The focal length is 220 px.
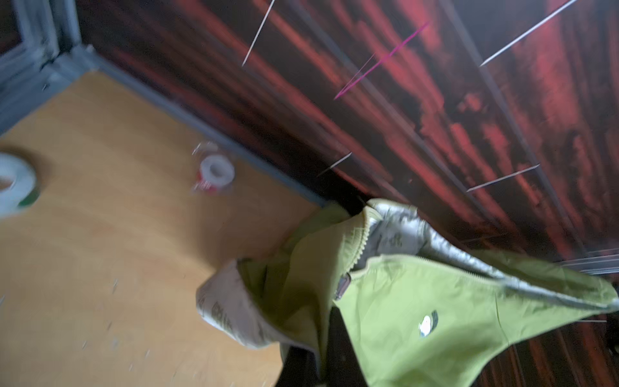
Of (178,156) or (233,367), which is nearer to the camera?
(233,367)

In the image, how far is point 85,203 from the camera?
276mm

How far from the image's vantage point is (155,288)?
291mm

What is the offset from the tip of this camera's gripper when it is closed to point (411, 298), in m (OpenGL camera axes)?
(0.125, -0.077, -0.200)

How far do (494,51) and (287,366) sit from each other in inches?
13.72

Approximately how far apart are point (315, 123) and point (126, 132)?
0.955ft

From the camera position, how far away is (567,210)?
447mm

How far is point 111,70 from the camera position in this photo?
1.128 ft

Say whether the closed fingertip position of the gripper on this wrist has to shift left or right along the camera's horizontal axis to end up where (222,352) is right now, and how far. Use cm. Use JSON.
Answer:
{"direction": "left", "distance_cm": 14.0}

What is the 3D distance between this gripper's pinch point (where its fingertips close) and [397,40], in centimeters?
28.9

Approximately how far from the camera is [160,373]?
268 millimetres

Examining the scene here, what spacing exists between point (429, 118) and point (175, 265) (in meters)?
0.427

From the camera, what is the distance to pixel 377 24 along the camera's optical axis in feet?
0.792

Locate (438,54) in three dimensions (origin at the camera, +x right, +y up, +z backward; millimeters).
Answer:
(143, 161, -261)

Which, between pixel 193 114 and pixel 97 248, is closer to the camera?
pixel 97 248

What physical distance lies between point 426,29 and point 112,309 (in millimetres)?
477

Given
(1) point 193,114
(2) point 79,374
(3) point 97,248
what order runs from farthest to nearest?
(1) point 193,114 > (3) point 97,248 > (2) point 79,374

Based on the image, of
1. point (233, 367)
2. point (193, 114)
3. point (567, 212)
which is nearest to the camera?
point (233, 367)

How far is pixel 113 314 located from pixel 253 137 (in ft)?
1.021

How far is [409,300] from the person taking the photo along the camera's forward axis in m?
0.293

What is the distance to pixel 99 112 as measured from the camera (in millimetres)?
317

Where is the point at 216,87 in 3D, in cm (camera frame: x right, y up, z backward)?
(-16.3, 16.2, -34.1)

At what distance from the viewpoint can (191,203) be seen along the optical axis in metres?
0.353

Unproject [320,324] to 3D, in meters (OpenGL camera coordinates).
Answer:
(0.001, -0.046, -0.084)

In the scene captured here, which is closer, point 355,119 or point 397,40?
point 397,40

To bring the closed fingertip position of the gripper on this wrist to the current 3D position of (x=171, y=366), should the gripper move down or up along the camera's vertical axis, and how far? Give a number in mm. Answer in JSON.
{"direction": "down", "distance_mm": 151}

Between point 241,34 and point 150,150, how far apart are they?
22.1 cm
